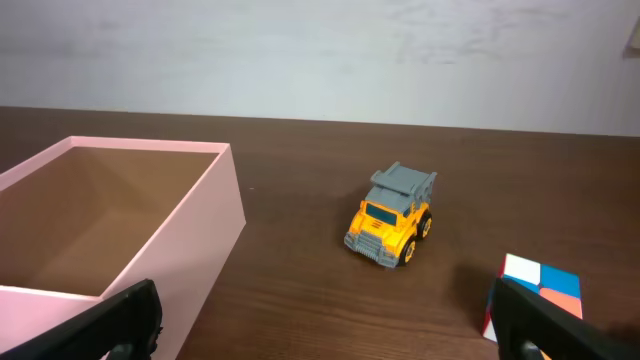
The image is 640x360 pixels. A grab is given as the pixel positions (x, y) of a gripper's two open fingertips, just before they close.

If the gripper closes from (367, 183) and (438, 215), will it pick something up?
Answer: Yes

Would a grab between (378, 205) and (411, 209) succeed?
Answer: No

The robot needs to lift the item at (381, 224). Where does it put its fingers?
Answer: [[357, 198], [438, 210]]

